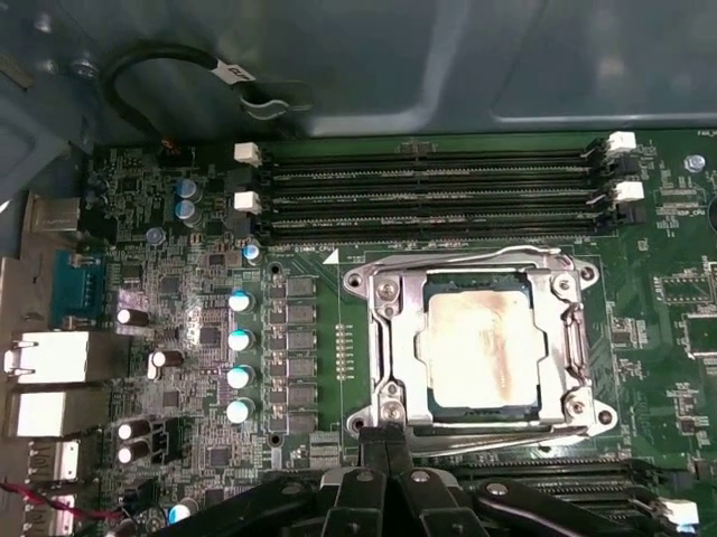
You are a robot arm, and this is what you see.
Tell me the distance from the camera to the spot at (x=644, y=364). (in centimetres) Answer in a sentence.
The spot at (x=644, y=364) sits 17.3 centimeters from the camera.

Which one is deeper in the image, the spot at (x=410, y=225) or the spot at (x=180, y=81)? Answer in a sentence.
Looking at the spot at (x=180, y=81) and the spot at (x=410, y=225), the one further back is the spot at (x=410, y=225).

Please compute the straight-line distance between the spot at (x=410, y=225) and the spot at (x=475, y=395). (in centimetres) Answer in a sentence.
The distance from the spot at (x=410, y=225) to the spot at (x=475, y=395) is 7.1 centimeters.

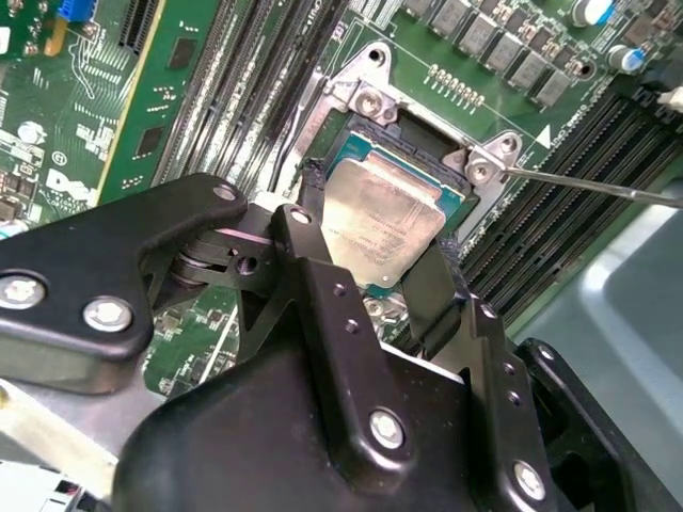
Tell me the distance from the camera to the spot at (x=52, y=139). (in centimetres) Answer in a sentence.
The spot at (x=52, y=139) sits 15.1 centimeters from the camera.

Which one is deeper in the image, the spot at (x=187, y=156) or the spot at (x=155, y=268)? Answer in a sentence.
Looking at the spot at (x=155, y=268) and the spot at (x=187, y=156), the one further back is the spot at (x=187, y=156).

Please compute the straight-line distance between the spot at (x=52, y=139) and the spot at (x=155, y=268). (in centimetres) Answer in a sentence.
The distance from the spot at (x=52, y=139) to the spot at (x=155, y=268) is 10.5 centimeters.

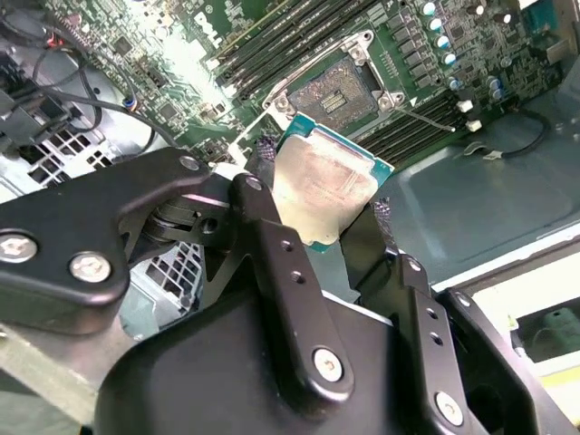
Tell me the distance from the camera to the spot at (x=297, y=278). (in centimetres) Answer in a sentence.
The spot at (x=297, y=278) sits 8.0 centimeters from the camera.

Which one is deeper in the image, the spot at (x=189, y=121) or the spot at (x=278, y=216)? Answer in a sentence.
Looking at the spot at (x=278, y=216) and the spot at (x=189, y=121), the one further back is the spot at (x=189, y=121).

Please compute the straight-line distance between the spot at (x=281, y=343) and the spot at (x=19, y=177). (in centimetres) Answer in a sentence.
The distance from the spot at (x=281, y=343) to the spot at (x=19, y=177) is 27.9 centimeters.

